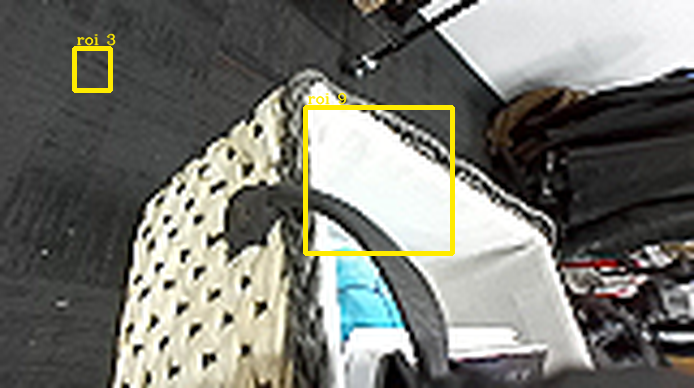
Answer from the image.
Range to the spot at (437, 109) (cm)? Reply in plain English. Along the camera's viewing axis, the spot at (437, 109) is 168.6 cm out.
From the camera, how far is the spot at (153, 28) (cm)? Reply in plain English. From the viewpoint of this photo, the spot at (153, 28) is 81.9 cm away.
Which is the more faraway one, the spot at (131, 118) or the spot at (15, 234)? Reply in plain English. Comparing the spot at (131, 118) with the spot at (15, 234), the object at greater depth is the spot at (131, 118).
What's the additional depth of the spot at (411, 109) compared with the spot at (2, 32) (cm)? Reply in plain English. Seen from the camera, the spot at (411, 109) lies further off than the spot at (2, 32) by about 90.7 cm.
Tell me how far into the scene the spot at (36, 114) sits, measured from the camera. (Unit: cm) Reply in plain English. The distance from the camera to the spot at (36, 114) comes out to 63.1 cm.
